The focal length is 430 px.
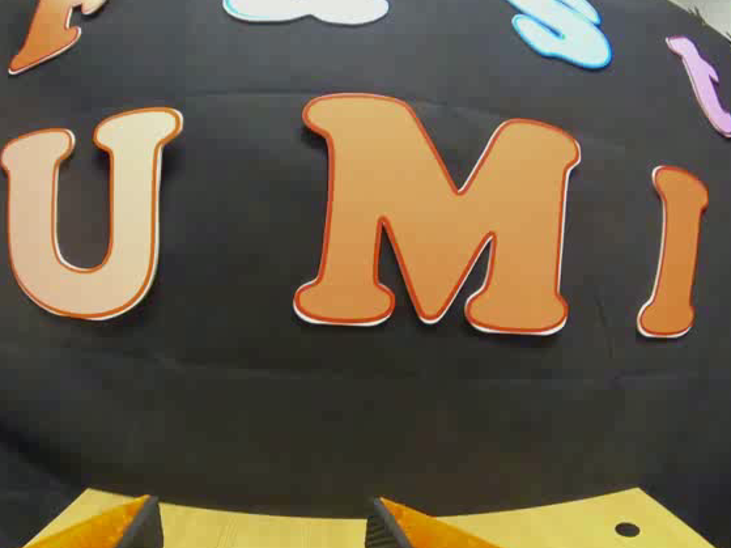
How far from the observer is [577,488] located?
576 mm

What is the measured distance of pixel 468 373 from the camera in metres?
0.559

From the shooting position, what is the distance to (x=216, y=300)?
49.2cm

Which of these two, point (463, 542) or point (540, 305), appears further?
point (540, 305)

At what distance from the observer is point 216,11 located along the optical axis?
0.452 metres

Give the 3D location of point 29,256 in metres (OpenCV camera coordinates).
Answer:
(-0.465, -0.044, 0.451)

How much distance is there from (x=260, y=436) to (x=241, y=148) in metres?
0.436

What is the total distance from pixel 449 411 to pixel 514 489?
0.736ft

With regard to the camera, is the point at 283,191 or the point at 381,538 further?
the point at 283,191

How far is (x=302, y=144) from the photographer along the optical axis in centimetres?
48.1

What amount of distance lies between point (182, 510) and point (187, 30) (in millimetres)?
857

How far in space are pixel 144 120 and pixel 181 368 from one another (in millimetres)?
379

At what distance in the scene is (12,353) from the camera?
0.459 meters

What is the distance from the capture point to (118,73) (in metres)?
0.443

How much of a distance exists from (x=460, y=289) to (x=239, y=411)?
0.348 meters

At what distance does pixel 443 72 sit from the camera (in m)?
0.509

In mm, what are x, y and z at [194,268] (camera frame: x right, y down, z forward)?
(-209, -10, 484)

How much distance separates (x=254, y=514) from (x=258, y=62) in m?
0.778

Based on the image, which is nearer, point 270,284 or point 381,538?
point 381,538

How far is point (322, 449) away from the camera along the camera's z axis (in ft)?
1.782

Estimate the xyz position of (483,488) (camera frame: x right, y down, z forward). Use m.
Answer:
(0.216, 0.384, 0.589)
